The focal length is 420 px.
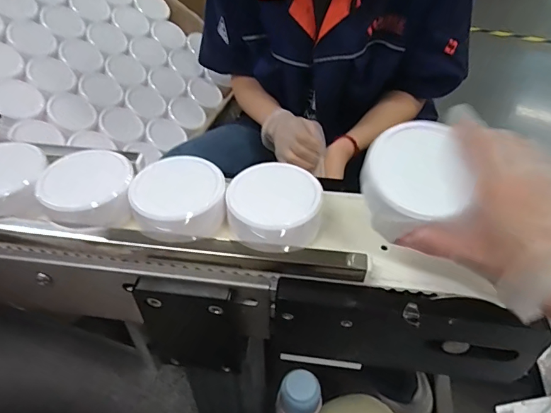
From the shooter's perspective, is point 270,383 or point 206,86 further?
point 206,86

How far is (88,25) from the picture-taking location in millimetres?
807

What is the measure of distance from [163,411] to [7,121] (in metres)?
0.61

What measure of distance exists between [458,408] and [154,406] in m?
0.60

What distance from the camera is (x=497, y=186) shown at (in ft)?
0.83

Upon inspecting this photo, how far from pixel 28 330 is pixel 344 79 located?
833mm

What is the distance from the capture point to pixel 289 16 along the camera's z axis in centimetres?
66.4

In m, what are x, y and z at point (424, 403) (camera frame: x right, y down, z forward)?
(0.286, 0.377, 0.811)

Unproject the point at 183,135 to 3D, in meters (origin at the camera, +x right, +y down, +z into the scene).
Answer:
(-0.171, -0.132, 0.789)

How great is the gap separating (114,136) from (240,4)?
11.97 inches

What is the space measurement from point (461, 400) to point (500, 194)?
718 mm

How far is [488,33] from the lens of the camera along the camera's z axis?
2.20 metres

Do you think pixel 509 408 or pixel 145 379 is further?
pixel 145 379

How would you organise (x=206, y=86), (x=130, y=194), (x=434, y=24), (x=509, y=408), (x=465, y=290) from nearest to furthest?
(x=465, y=290) < (x=130, y=194) < (x=509, y=408) < (x=434, y=24) < (x=206, y=86)

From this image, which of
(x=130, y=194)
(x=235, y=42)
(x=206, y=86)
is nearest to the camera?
(x=130, y=194)

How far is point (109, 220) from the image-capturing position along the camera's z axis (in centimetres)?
34.6

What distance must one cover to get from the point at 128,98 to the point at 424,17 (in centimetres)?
51.9

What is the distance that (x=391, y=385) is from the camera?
25.85 inches

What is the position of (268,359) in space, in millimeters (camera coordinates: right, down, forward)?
(-11, 238, 662)

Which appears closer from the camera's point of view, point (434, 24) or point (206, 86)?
point (434, 24)

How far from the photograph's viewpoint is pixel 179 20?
0.94m

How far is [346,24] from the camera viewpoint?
63.8 cm

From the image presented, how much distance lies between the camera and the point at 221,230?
0.36 meters
